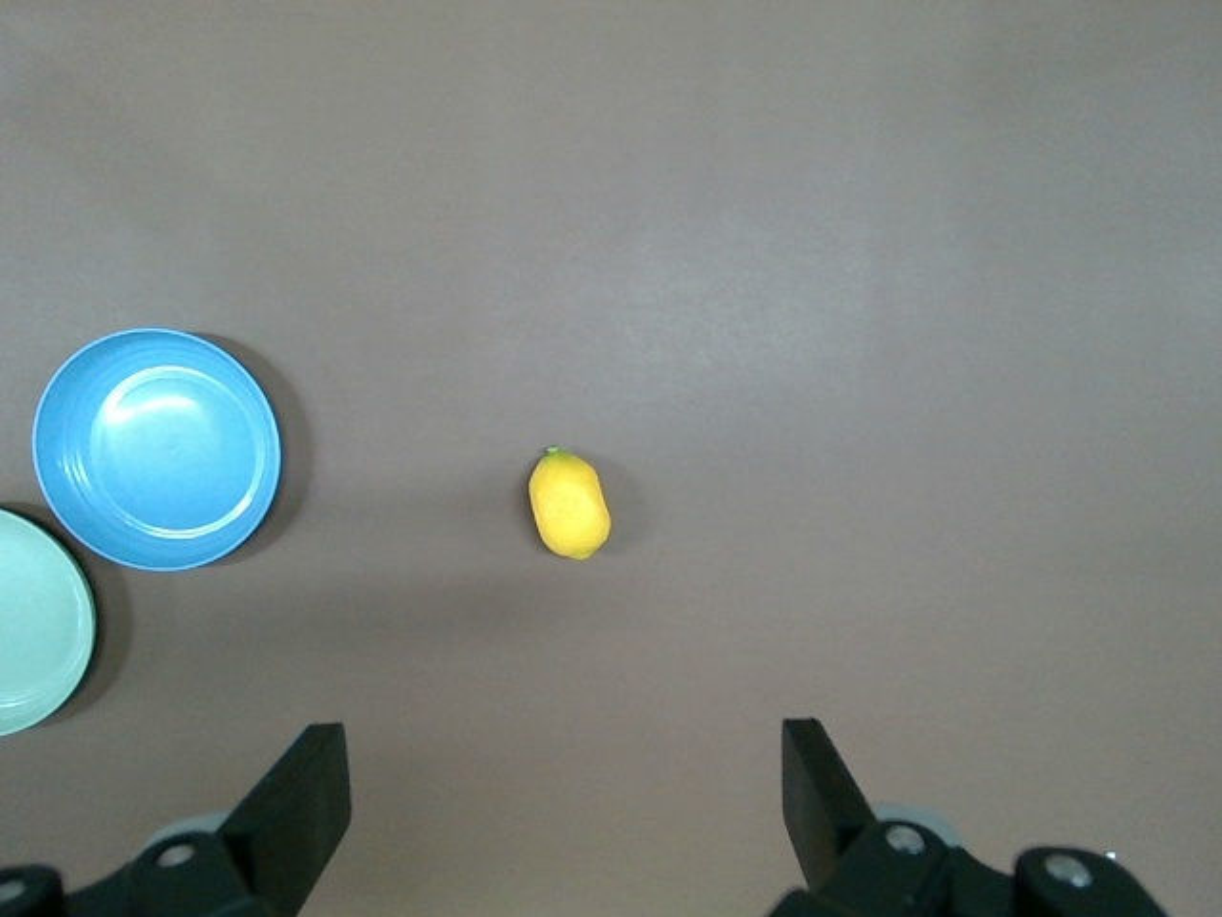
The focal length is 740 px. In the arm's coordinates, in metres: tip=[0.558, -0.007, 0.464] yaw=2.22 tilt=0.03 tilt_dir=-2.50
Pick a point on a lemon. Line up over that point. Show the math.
Lemon: pixel (569, 505)
Spot straight below the gripper: (596, 492)
Error right in the picture ≈ -0.020 m
Error up in the picture ≈ -0.008 m
Picture right, in the arm's axes = (cos(yaw), sin(yaw)) = (cos(2.22), sin(2.22)) = (-0.605, 0.797)
Picture up, in the arm's axes = (-sin(yaw), cos(yaw)) = (-0.797, -0.605)
Move = error right · picture right + error up · picture up = -0.020 · (-0.605, 0.797) + (-0.008) · (-0.797, -0.605) = (0.018, -0.011) m
Target = tip + move = (0.558, -0.007) + (0.018, -0.011) = (0.576, -0.018) m
Length of the move = √(0.018² + (-0.011)²) = 0.021 m
Lined up before the move (within 0.02 m)? 0.021 ≥ 0.02, so no
